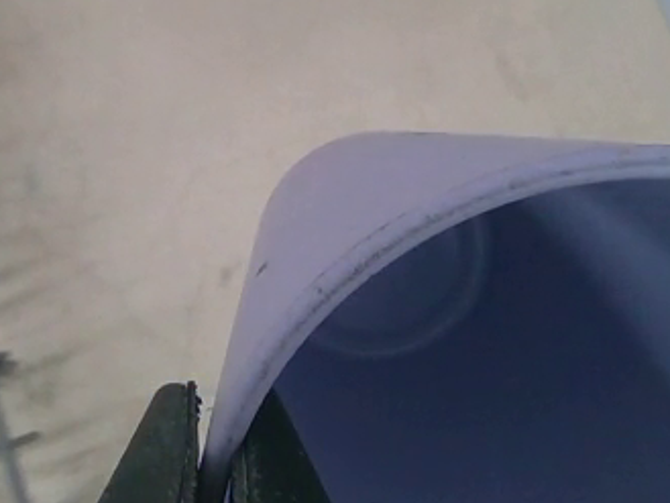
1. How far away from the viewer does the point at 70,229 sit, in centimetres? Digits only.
35.4
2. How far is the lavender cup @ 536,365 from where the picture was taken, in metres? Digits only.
0.176
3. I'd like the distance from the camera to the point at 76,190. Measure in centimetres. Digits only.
35.6
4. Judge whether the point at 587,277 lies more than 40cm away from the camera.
No.
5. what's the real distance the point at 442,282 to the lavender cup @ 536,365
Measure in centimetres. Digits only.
3.5
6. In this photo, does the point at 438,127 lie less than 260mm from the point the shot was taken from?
No.
